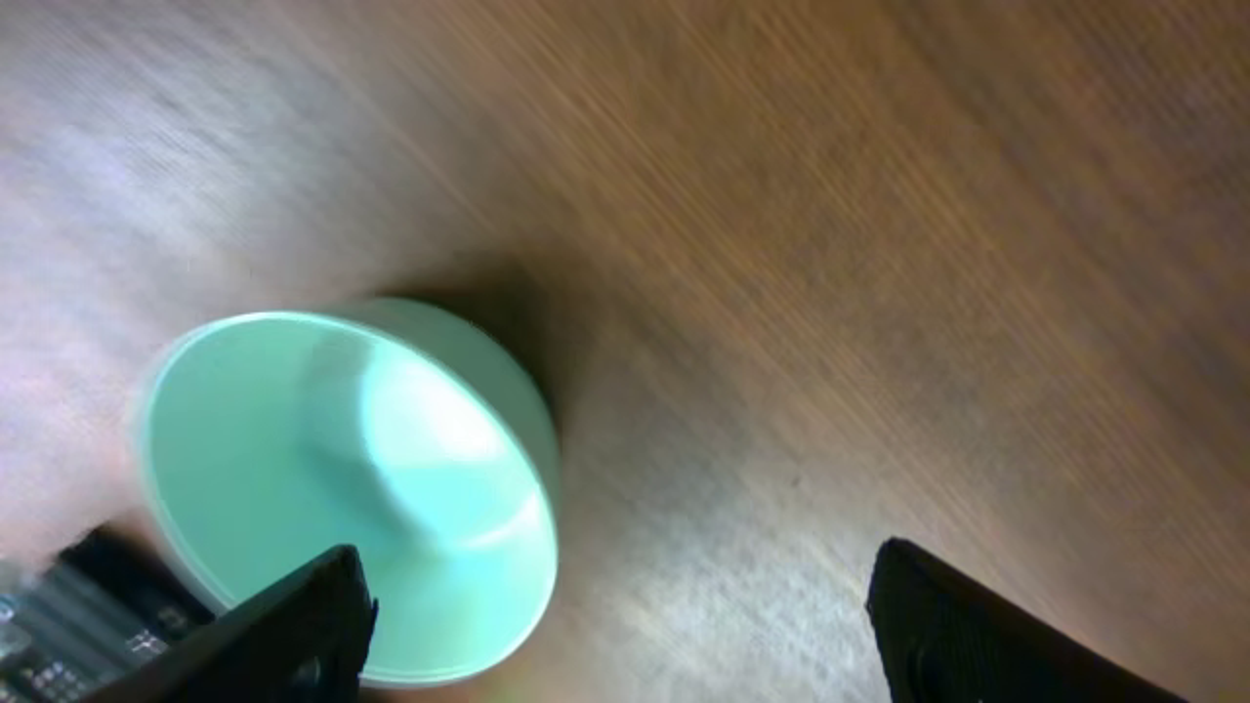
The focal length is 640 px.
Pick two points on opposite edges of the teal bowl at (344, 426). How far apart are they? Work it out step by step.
Actual span ~ 12.3 cm
Edges: (145, 493), (555, 493)
Span in the image = 555 - 145 = 410 px
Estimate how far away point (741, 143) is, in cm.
16.3
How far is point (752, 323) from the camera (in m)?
0.18
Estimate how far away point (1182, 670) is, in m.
0.20
